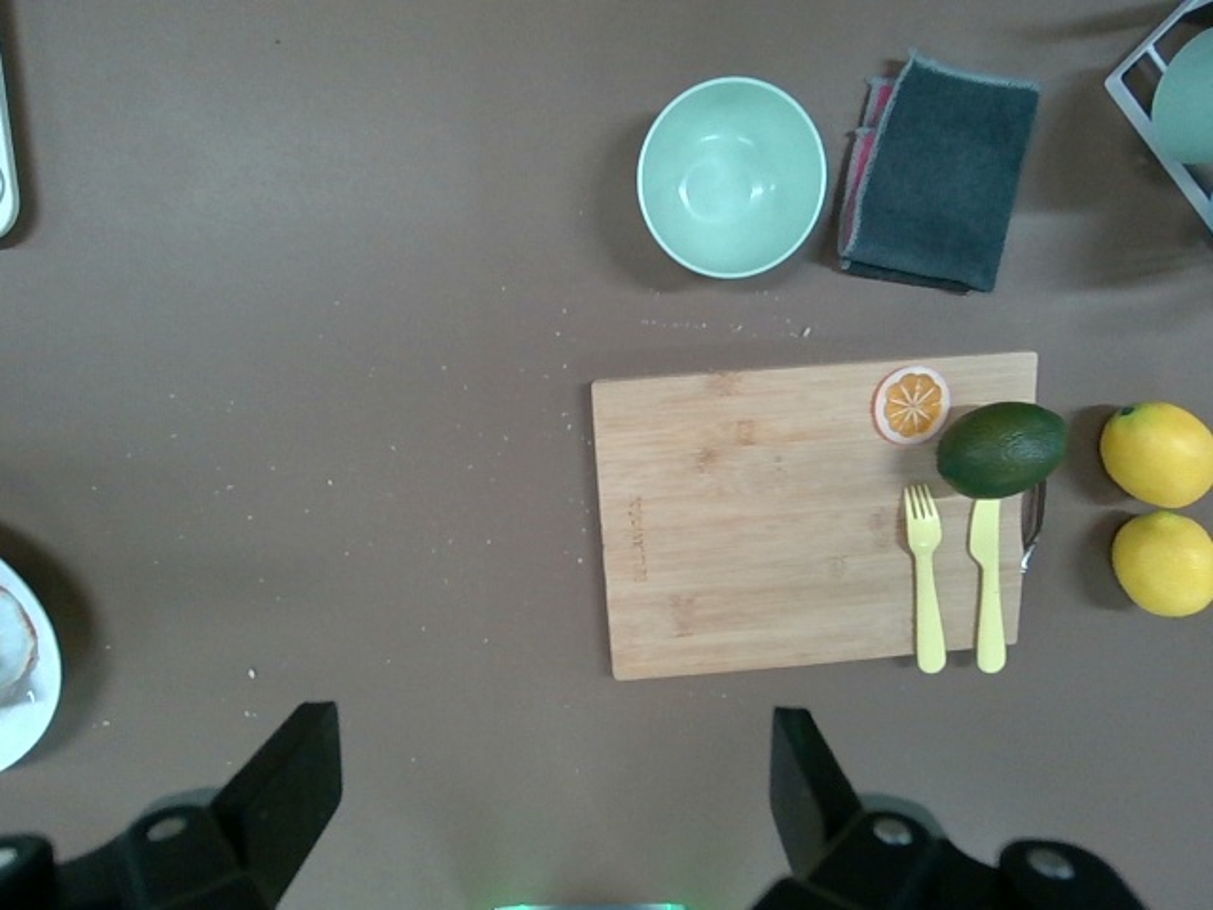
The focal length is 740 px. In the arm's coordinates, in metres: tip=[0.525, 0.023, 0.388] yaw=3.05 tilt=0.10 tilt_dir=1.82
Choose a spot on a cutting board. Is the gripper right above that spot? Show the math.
Cutting board: at (755, 550)
Spot straight below the gripper: (573, 430)
Error right in the picture ≈ 0.136 m
Error up in the picture ≈ -0.094 m
Picture right, in the arm's axes = (cos(yaw), sin(yaw)) = (cos(3.05), sin(3.05)) = (-0.996, 0.091)
Picture up, in the arm's axes = (-sin(yaw), cos(yaw)) = (-0.091, -0.996)
Move = error right * picture right + error up * picture up = 0.136 * (-0.996, 0.091) + (-0.094) * (-0.091, -0.996) = (-0.127, 0.106) m
Goal = tip + move = (0.525, 0.023) + (-0.127, 0.106) = (0.398, 0.129) m
Distance to move = sqrt((-0.127)^2 + 0.106^2) = 0.165 m
Lined up (within 0.02 m)? 0.165 >= 0.02, so no
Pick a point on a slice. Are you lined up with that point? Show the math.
Slice: at (912, 402)
Spot straight below the gripper: (573, 430)
Error right in the picture ≈ 0.248 m
Error up in the picture ≈ 0.019 m
Picture right, in the arm's axes = (cos(yaw), sin(yaw)) = (cos(3.05), sin(3.05)) = (-0.996, 0.091)
Picture up, in the arm's axes = (-sin(yaw), cos(yaw)) = (-0.091, -0.996)
Move = error right * picture right + error up * picture up = 0.248 * (-0.996, 0.091) + 0.019 * (-0.091, -0.996) = (-0.249, 0.004) m
Goal = tip + move = (0.525, 0.023) + (-0.249, 0.004) = (0.276, 0.027) m
Distance to move = sqrt((-0.249)^2 + 0.004^2) = 0.249 m
Lined up (within 0.02 m)? 0.249 >= 0.02, so no
